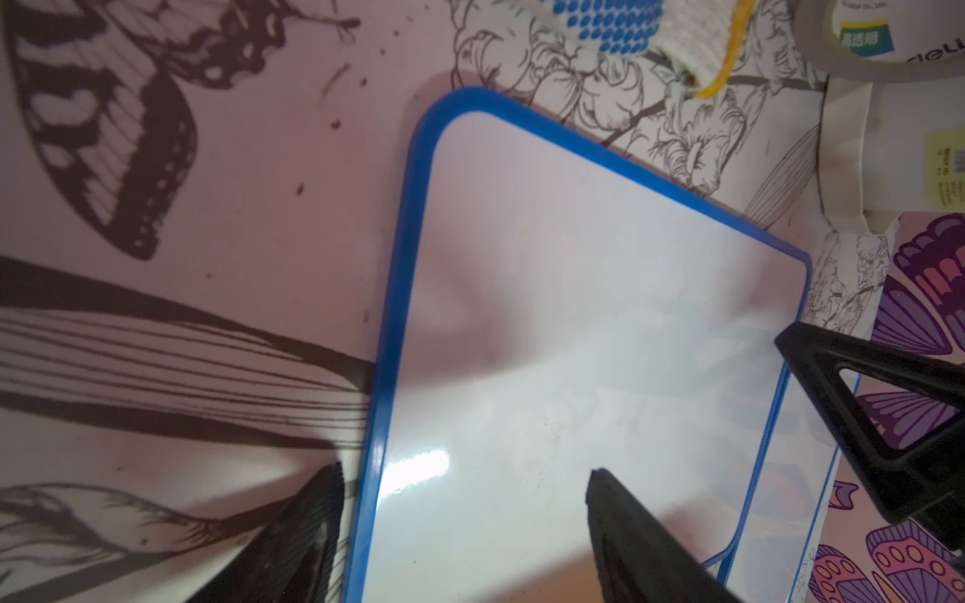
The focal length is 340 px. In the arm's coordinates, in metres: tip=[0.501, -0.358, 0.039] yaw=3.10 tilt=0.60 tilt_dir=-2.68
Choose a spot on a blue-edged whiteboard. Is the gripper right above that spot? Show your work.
Blue-edged whiteboard: pixel (591, 304)
Going straight down, the gripper lands at: (442, 456)
Gap right in the image ≈ 0.060 m
Gap up in the image ≈ 0.041 m
Image right, in the arm's axes = (cos(yaw), sin(yaw)) = (cos(3.10), sin(3.10)) = (-0.999, 0.042)
Image up, in the arm's axes = (-sin(yaw), cos(yaw)) = (-0.042, -0.999)
Move = gap right × image right + gap up × image up = 0.060 × (-0.999, 0.042) + 0.041 × (-0.042, -0.999) = (-0.062, -0.038) m
Target = tip + move = (0.501, -0.358) + (-0.062, -0.038) = (0.439, -0.396) m
Distance to move = √((-0.062)² + (-0.038)²) = 0.073 m
Lined up (within 0.02 m)? 0.073 ≥ 0.02, so no
